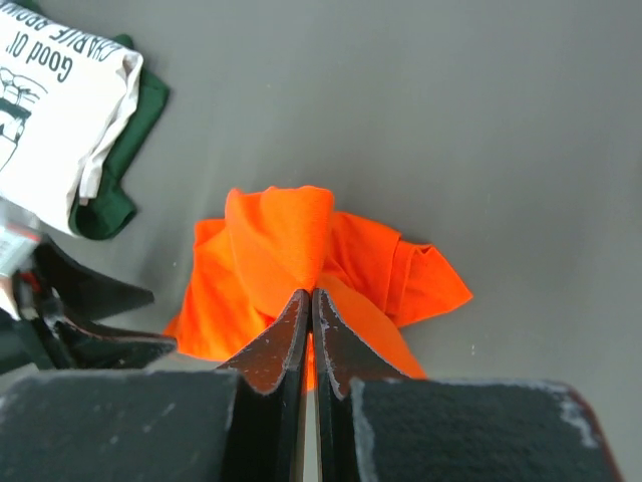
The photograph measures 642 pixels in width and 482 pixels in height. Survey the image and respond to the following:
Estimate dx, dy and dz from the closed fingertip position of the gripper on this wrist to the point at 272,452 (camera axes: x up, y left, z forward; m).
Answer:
(-0.008, 0.003, -0.096)

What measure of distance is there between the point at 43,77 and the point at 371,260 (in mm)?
423

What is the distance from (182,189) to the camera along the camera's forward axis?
1.396 ft

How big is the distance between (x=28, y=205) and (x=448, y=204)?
17.85 inches

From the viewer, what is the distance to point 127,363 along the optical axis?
33.7 centimetres

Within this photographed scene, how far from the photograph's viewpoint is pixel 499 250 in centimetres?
34.1

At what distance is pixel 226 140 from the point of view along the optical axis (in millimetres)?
415

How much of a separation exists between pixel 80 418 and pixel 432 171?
1.175ft

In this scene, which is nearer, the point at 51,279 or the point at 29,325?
the point at 29,325

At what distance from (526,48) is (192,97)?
13.15 inches

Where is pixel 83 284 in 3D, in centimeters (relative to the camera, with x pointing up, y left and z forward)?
(-3.8, 22.3, 36.6)

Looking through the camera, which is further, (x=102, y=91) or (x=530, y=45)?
(x=102, y=91)

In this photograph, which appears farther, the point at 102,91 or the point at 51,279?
the point at 102,91

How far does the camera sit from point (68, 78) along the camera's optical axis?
43.3 centimetres

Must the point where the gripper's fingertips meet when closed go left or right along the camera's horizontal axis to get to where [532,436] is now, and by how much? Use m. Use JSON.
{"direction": "right", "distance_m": 0.021}

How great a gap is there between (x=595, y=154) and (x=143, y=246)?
446mm

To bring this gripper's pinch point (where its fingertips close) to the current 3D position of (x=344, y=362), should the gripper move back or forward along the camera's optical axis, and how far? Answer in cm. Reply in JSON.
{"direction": "back", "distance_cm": 6.7}

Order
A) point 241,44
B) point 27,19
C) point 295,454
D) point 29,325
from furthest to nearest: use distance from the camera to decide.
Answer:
point 27,19 → point 241,44 → point 29,325 → point 295,454

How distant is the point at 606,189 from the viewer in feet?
1.056

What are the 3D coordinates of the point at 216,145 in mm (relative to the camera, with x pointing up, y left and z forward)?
(105, 111, 418)

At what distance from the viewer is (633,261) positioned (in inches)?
12.37

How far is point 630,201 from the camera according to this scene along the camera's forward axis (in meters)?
0.317

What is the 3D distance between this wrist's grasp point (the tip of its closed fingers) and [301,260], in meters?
0.019

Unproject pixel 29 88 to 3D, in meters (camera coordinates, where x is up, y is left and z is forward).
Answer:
(0.178, 0.334, 0.445)

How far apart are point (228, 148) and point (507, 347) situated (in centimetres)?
33.0

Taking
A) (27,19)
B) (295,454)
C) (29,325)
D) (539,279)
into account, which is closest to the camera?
(295,454)

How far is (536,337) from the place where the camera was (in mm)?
329
